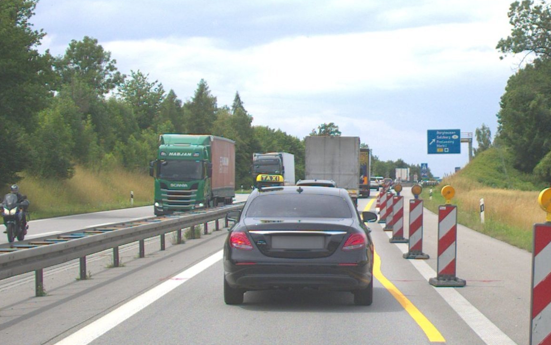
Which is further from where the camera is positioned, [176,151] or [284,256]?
[176,151]

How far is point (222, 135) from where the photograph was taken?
262 ft

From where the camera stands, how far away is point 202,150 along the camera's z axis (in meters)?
78.1

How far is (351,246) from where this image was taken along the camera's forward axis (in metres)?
18.2

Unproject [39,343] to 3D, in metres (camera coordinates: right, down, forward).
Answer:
(-2.23, 1.60, 15.38)

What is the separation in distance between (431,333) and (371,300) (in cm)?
277

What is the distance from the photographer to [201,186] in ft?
256

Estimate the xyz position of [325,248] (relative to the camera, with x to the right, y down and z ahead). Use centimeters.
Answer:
(57, 86, 1847)

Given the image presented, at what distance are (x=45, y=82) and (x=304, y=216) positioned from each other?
62272mm

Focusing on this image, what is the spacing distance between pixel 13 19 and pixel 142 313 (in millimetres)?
61805

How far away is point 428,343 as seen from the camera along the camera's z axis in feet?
50.8

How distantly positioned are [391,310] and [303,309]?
1.05m

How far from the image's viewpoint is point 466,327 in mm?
17151

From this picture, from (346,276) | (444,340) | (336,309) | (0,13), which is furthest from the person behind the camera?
(0,13)

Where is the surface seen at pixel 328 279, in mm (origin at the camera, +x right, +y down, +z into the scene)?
(595, 1190, 18234)

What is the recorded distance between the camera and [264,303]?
796 inches

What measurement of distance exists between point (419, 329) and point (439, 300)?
4.18m

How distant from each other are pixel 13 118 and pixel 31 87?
1.78 m

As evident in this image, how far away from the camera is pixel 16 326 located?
1781 cm

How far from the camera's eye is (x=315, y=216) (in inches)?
721

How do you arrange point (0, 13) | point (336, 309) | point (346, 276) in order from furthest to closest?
1. point (0, 13)
2. point (336, 309)
3. point (346, 276)

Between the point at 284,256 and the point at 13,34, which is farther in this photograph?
the point at 13,34
